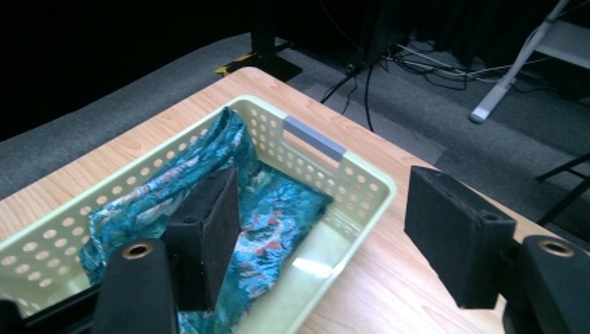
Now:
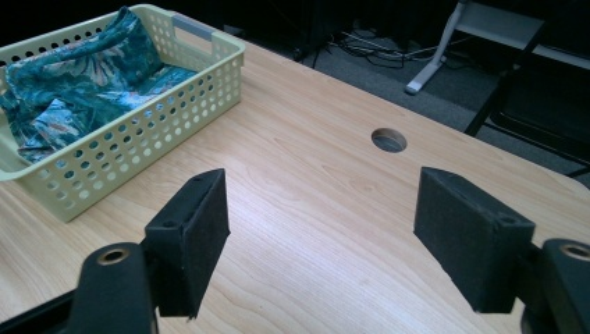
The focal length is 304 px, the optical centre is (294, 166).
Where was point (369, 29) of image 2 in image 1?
[427, 42]
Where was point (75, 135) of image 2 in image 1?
out of view
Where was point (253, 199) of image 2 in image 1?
out of view
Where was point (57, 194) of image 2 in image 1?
out of view
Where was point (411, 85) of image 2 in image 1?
[477, 112]
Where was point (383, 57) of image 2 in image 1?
[443, 76]
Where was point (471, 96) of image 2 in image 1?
[545, 127]
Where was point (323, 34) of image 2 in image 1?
[380, 49]
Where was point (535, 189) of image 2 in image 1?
out of view
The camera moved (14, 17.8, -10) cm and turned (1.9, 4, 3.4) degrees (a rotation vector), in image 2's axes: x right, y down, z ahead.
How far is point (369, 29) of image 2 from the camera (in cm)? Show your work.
Same point in image 1: (427, 42)
Lens distortion: small
Corrected for the turn = (427, 42) rotated by (-1.9, -4, -3.4) degrees = (394, 50)
Shift in x = 394 - 369 = 25 px
Pixels from centre = 394 - 294 = 100 px
Depth = (focal length * move right - pixels from centre * move ahead) / shift = (304 * 14 - 100 * (-10)) / 25 = (4256 - (-1000)) / 25 = 5256 / 25 = 210.2 cm
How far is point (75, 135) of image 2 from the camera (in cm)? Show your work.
Same point in image 1: out of view, so can't triangulate
Depth: about 30.5 cm
